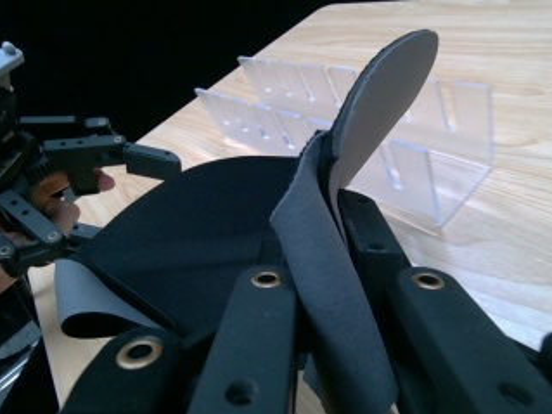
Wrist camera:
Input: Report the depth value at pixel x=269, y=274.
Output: Close to 7.7 centimeters.
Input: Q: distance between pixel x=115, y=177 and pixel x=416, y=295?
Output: Roughly 49.4 centimeters in a straight line.
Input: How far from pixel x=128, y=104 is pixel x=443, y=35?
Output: Approximately 75.8 centimeters.
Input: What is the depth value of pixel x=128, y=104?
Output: Roughly 93.1 centimeters from the viewpoint.
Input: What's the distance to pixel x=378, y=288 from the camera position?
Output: Depth: 7.7 centimeters.
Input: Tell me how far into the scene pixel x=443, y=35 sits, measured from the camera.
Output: The camera is 41.4 centimeters from pixel x=443, y=35.
